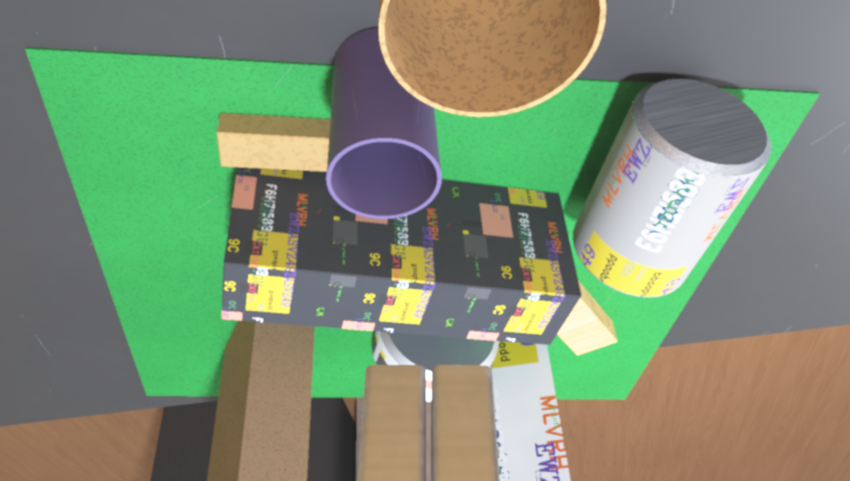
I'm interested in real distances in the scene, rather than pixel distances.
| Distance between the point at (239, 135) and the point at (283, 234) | 6 centimetres |
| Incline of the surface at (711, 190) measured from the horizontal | 2° |
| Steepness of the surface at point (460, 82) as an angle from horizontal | 88° |
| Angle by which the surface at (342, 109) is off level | 89° |
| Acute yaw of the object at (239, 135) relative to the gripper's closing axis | 7° |
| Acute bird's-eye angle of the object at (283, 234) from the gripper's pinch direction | 13° |
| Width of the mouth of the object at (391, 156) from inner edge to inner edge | 5 centimetres |
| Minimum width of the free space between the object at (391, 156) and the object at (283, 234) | 5 centimetres |
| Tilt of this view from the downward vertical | 50° |
